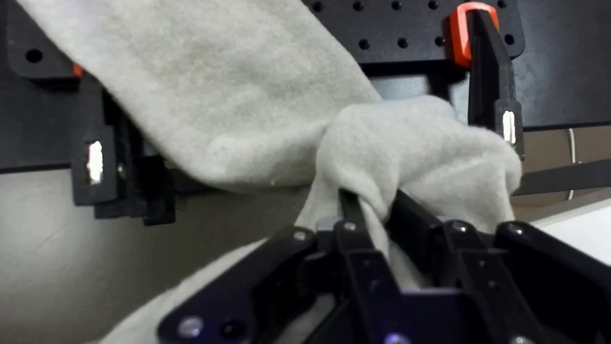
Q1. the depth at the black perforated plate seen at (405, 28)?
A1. Close to 21.9cm.

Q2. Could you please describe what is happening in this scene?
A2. A black gripper at the bottom of the view is holding a bunched-up piece of pale, soft fabric. Behind it is a dark surface with black perforated plates and black clamp-like parts with orange accents.

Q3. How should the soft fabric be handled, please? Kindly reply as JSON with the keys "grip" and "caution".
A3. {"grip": "pinch a bunched fold gently but firmly", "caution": "lift slowly and keep the loose fabric from snagging on the black clamp-like parts"}

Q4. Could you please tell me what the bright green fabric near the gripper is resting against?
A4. The fabric near the gripper is actually off-white or light grey, not bright green.

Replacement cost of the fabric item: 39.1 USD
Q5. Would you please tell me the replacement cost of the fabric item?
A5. 39.1 USD

